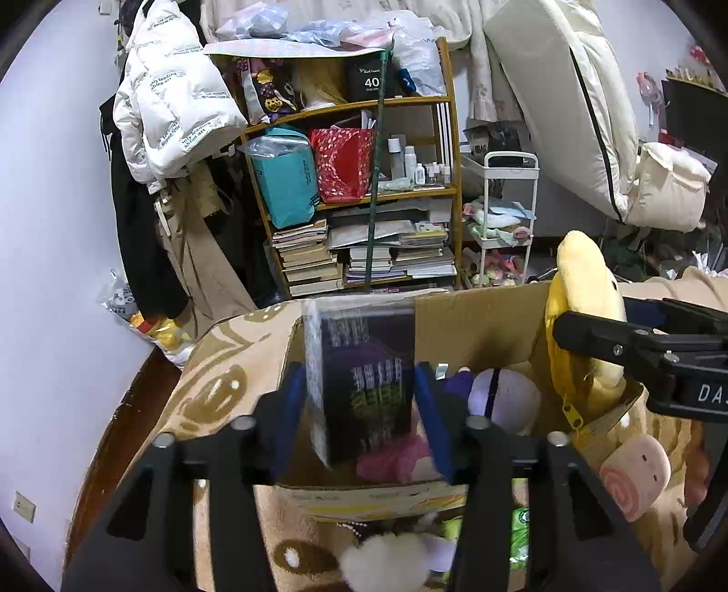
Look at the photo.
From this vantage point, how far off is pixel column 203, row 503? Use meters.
0.194
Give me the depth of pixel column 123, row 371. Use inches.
30.5
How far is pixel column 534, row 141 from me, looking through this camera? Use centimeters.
78.5
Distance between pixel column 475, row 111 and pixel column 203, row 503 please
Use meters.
1.294
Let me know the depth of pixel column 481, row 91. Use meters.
0.773
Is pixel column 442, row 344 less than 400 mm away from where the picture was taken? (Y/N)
Y
